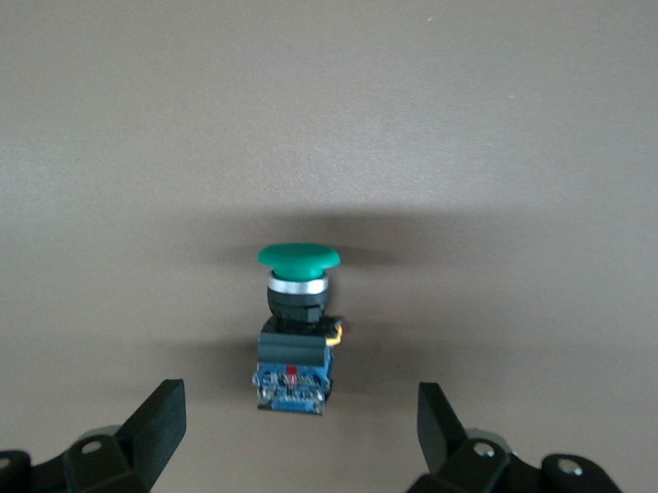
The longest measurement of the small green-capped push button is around 3.5 cm.
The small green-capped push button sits 17.8 cm from the camera.
